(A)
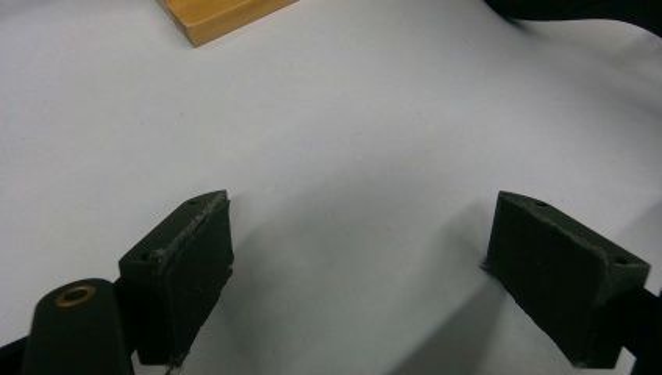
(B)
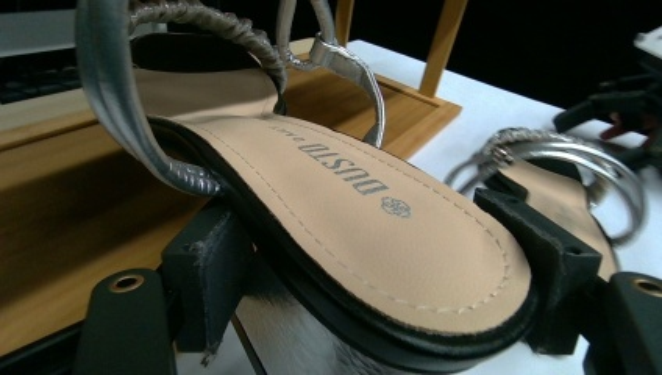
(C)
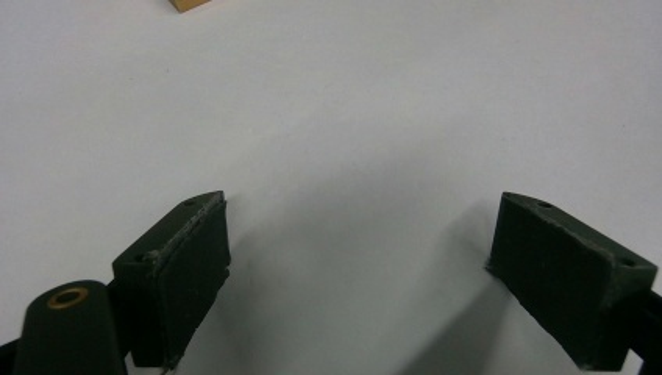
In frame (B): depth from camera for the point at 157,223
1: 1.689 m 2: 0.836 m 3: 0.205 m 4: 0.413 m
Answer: 3
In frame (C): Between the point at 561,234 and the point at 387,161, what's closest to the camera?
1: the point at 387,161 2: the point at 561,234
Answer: 2
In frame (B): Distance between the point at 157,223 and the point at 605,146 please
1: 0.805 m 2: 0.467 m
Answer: 2
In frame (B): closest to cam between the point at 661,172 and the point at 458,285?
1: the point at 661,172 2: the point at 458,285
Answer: 2
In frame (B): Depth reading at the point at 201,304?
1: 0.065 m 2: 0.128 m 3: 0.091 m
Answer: 1
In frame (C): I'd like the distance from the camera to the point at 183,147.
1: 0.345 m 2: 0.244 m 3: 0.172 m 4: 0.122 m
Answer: 4
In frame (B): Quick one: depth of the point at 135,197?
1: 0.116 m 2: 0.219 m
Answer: 2
